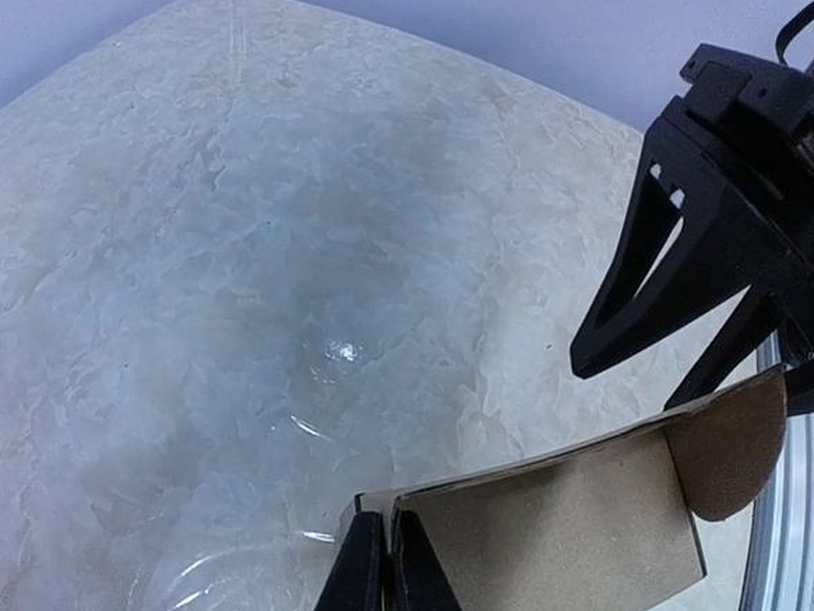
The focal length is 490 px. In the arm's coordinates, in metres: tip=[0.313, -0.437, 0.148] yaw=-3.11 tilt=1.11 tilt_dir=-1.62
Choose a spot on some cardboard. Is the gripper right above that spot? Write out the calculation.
Cardboard: at (574, 532)
Where the gripper would land: (340, 573)
Gap right in the image ≈ 0.063 m
Gap up in the image ≈ 0.001 m
Image right, in the arm's axes = (cos(yaw), sin(yaw)) = (cos(-3.11), sin(-3.11)) = (-1.000, -0.032)
Image up, in the arm's axes = (-sin(yaw), cos(yaw)) = (0.032, -1.000)
Move = gap right × image right + gap up × image up = 0.063 × (-1.000, -0.032) + 0.001 × (0.032, -1.000) = (-0.063, -0.003) m
New position = tip + move = (0.313, -0.437) + (-0.063, -0.003) = (0.250, -0.440) m
Length of the move = √((-0.063)² + (-0.003)²) = 0.063 m
Lined up (within 0.02 m)? 0.063 ≥ 0.02, so no
